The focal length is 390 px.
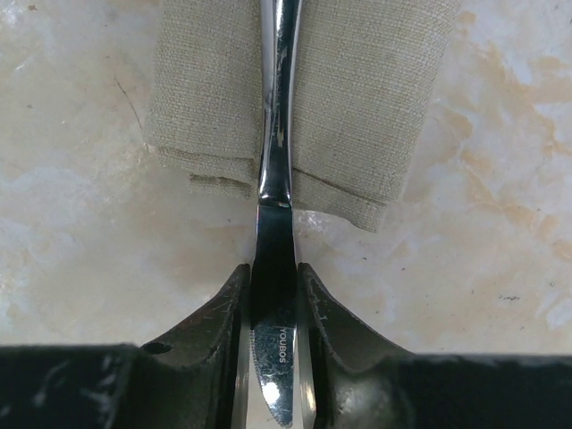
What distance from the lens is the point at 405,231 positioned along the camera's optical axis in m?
0.16

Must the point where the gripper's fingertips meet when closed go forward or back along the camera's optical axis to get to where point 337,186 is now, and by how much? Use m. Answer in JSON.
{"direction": "back", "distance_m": 0.025}

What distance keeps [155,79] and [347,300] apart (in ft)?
0.37

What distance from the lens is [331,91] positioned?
0.382 ft

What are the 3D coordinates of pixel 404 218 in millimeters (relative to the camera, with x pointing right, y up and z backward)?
(47, -2, -154)

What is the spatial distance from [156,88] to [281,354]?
10.0 centimetres

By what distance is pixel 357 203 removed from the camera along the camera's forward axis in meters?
0.12

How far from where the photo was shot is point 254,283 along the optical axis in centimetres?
13.6

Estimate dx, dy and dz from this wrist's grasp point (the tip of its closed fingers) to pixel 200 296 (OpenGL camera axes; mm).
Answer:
(-30, -11, -4)

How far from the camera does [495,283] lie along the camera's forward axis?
0.17 metres

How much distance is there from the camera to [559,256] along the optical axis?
0.561ft

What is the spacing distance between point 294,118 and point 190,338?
74 mm

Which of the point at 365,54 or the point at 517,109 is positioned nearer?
the point at 365,54

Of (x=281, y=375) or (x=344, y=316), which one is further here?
(x=281, y=375)

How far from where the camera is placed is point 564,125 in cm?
15.0

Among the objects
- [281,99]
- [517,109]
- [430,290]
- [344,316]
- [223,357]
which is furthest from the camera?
[430,290]

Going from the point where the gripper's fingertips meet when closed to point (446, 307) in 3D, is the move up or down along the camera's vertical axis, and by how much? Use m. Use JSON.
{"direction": "down", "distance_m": 0.020}

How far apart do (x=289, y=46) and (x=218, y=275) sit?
0.284ft

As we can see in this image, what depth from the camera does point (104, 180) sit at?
5.23 inches

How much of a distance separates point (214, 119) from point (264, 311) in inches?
2.72

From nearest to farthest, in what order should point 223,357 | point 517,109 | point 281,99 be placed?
point 223,357 < point 281,99 < point 517,109

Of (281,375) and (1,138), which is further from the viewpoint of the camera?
(281,375)

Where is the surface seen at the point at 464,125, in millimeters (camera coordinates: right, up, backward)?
(67, 33, -145)

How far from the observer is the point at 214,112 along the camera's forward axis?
0.11 metres

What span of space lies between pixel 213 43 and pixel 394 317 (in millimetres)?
131

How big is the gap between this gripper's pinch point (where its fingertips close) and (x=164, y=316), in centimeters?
4.9

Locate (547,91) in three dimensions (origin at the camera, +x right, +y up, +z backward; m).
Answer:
(0.099, 0.046, -0.145)
